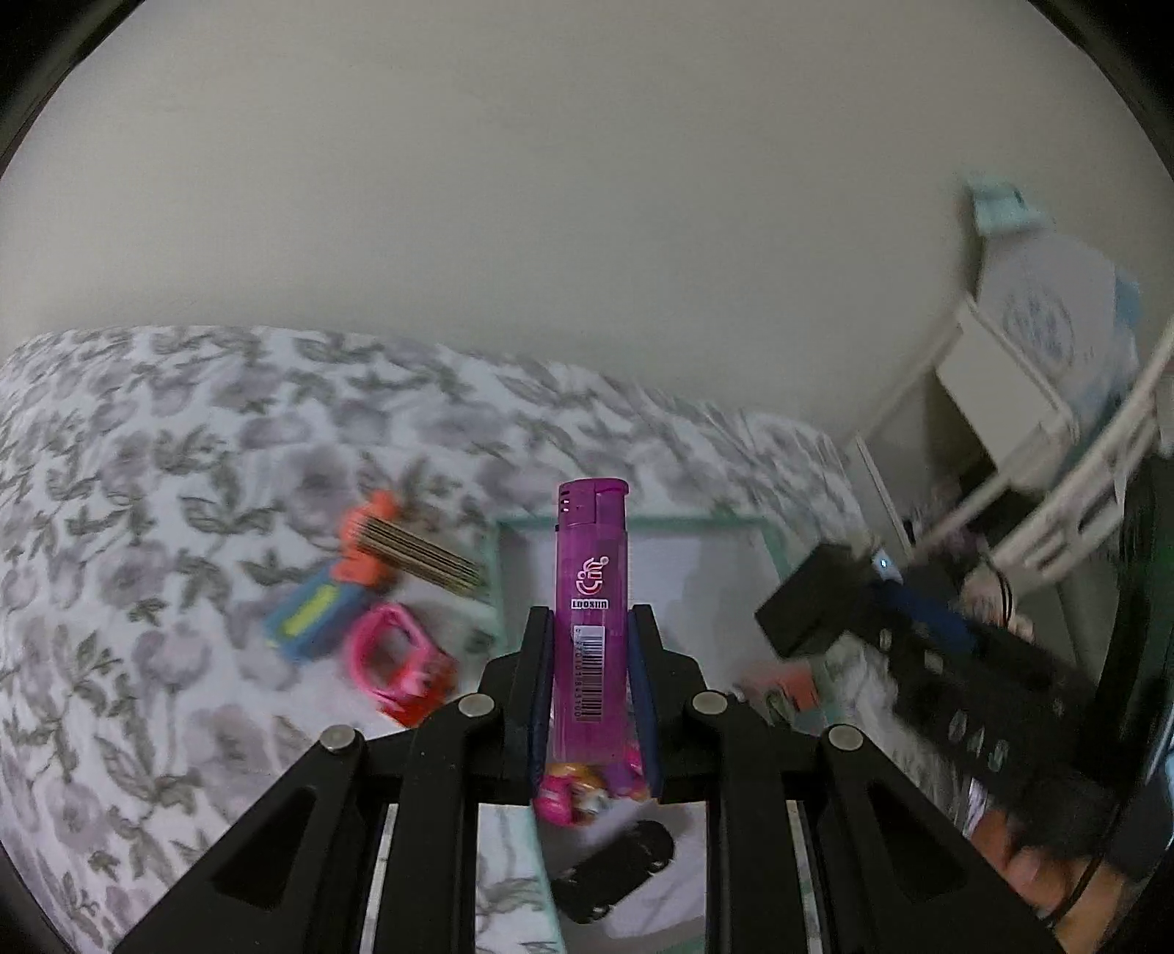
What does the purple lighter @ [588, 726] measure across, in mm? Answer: 19mm
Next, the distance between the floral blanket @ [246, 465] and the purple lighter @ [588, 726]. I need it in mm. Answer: 312mm
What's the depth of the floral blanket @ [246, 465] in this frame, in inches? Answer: 10.5in
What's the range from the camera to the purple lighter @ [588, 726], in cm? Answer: 10.8cm
